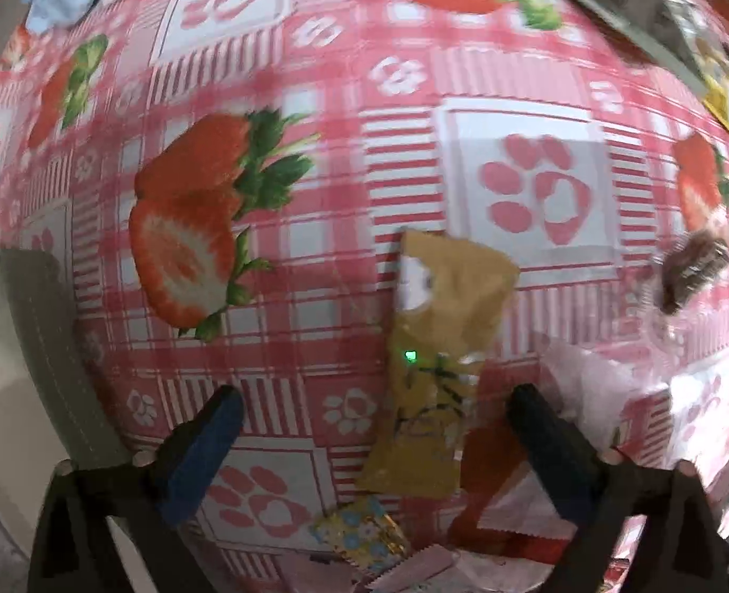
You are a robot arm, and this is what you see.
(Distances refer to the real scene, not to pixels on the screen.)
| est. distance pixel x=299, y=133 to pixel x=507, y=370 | 101 millimeters. |
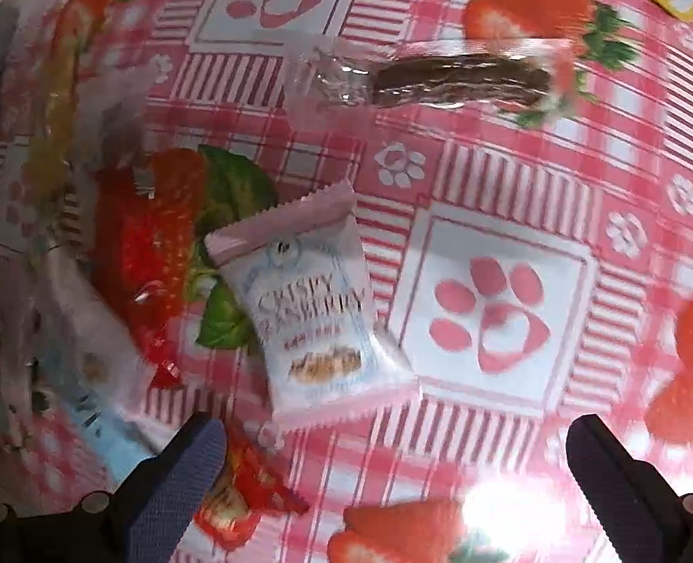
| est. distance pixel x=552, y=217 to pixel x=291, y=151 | 94 millimeters. |
